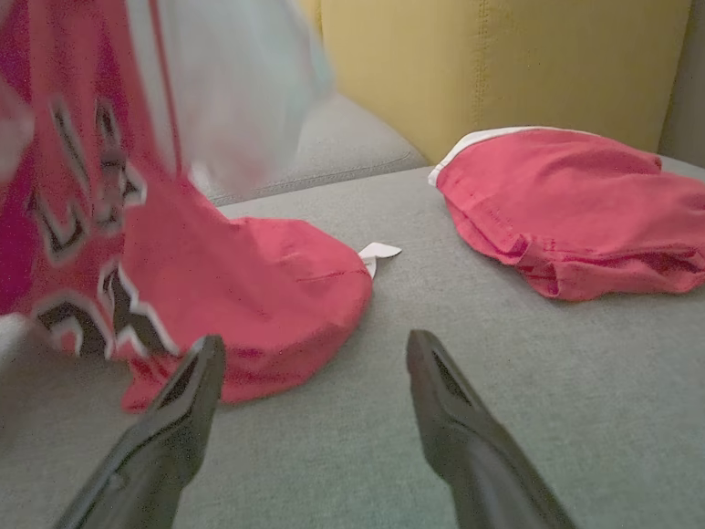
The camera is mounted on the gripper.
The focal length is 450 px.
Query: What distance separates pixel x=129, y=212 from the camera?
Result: Roughly 21.2 cm from the viewpoint.
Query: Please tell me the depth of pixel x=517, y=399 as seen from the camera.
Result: Pixel x=517, y=399 sits about 21.3 cm away.
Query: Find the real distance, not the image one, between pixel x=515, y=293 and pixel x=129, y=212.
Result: roughly 21.9 cm
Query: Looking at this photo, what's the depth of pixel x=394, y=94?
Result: Somewhere near 90.0 cm.
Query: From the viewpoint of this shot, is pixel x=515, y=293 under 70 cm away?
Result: Yes.
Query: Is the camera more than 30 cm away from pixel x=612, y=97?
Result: Yes.
